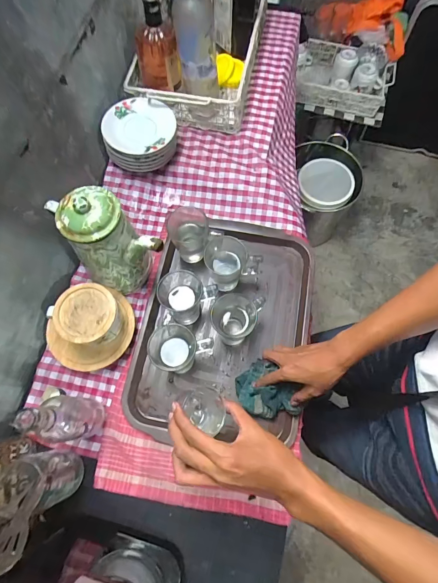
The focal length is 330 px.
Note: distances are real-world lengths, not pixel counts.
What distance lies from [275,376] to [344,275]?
107.1 centimetres

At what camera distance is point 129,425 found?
557 mm

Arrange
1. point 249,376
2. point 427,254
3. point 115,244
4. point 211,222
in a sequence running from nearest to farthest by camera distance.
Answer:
point 115,244, point 249,376, point 211,222, point 427,254

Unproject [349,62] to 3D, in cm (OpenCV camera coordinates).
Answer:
(48.4, -85.4, 121.1)

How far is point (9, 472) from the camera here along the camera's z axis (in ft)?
1.61

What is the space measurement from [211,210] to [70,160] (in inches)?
11.40

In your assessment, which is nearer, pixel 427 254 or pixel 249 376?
pixel 249 376

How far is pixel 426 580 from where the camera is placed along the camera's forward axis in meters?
0.28

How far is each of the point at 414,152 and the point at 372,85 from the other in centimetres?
74.0

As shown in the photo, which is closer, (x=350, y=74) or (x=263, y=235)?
(x=263, y=235)

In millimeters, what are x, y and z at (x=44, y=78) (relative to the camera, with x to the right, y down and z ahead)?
(-265, -324, 494)

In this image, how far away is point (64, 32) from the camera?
0.52 m

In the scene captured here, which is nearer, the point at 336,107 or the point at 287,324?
the point at 287,324

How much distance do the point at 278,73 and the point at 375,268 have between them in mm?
968

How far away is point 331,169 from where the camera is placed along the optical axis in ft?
4.22

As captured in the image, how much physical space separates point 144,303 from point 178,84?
504 mm

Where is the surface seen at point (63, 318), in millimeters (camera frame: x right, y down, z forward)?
(-248, 43, 519)

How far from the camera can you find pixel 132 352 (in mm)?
610

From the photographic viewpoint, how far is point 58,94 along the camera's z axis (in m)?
0.53

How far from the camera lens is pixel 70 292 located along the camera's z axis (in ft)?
1.75

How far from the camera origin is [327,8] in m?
1.28

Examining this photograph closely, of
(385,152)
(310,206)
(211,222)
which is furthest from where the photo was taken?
(385,152)

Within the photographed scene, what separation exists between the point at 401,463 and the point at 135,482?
407 millimetres
